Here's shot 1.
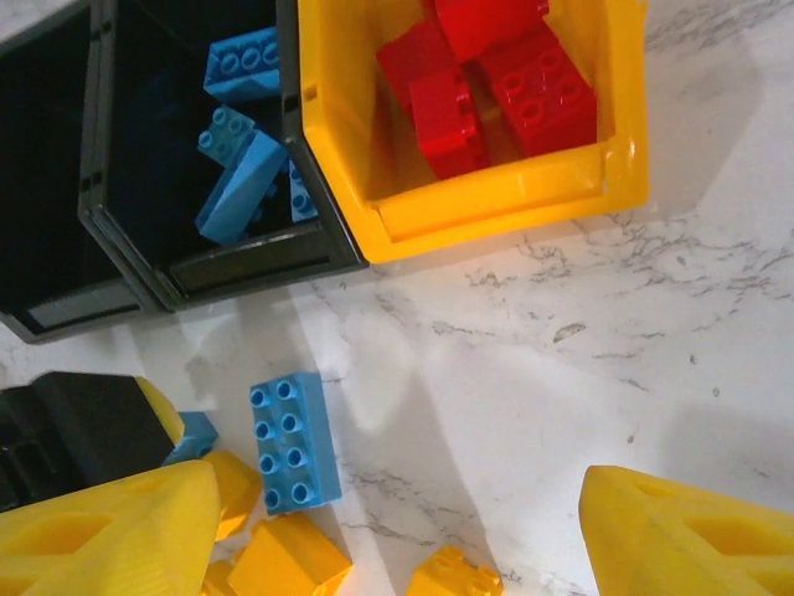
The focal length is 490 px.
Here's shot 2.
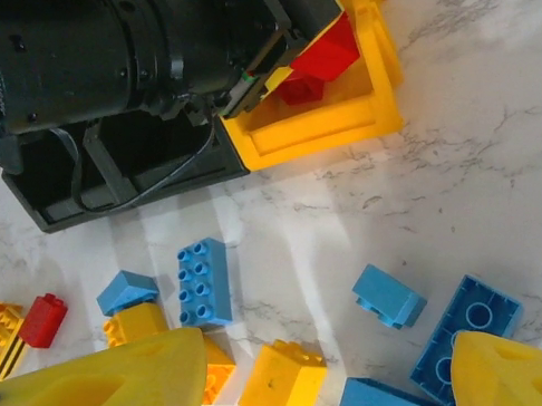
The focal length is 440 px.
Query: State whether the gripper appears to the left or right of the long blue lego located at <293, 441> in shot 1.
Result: right
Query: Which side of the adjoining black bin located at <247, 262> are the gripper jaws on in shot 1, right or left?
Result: right
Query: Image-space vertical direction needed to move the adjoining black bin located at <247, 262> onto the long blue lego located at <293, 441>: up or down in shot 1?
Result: down
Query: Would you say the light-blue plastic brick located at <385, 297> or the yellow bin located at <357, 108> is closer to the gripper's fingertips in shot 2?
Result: light-blue plastic brick
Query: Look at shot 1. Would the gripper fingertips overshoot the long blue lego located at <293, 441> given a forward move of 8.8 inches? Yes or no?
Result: Yes
